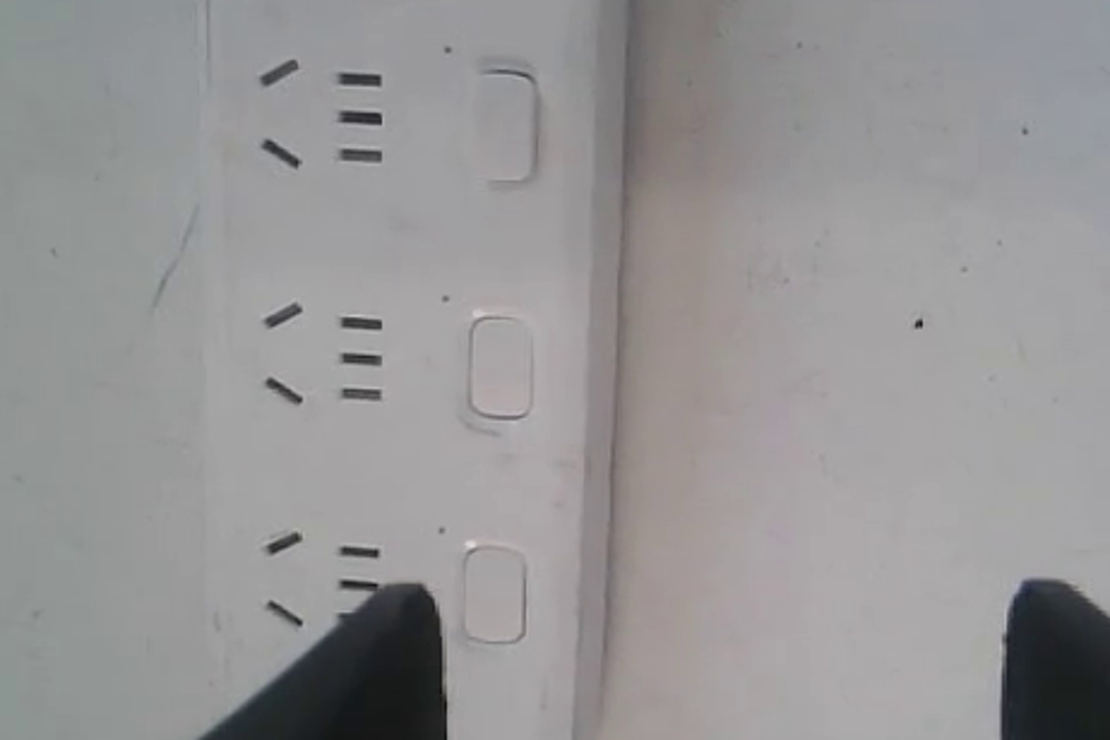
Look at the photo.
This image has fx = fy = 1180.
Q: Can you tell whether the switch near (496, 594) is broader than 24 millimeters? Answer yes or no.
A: no
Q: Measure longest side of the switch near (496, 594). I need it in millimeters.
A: 18 millimeters
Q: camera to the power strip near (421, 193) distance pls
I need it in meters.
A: 0.211 meters
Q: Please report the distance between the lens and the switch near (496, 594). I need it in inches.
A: 8.6 inches
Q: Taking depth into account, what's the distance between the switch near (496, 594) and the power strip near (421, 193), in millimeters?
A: 74 millimeters
